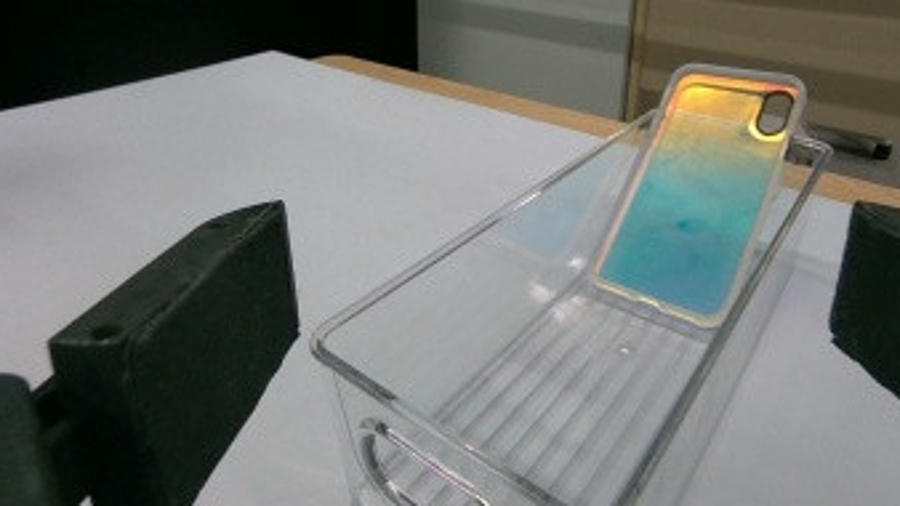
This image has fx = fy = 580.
The phone doesn't move. Which way, right or left, does the case at (x=536, y=392) need to travel in the image to reach it? -> right
Picture-wise, is the case at (x=536, y=392) up or down from the phone? -> down
If the fingers spread to 20 centimeters, is the phone narrow enough for them? Reply YES or NO. -> YES
